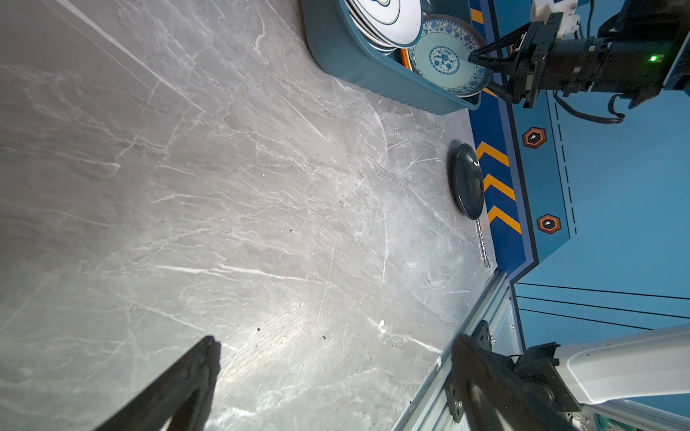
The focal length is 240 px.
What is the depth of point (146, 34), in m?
0.173
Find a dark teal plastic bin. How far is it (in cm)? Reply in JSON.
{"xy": [343, 54], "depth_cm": 24.4}
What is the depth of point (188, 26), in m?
0.192
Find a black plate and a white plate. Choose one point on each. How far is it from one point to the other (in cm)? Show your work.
Black plate: pixel (465, 171), depth ≈ 52.1 cm
White plate: pixel (401, 33), depth ≈ 31.8 cm
Difference across the image ≈ 23.8 cm
Depth difference = 52.1 - 31.8 = 20.3 cm
Straight-line distance = sqrt(difference across the image^2 + depth difference^2) = sqrt(23.8^2 + 20.3^2) = 31.3 cm
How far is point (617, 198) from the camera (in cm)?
49.9
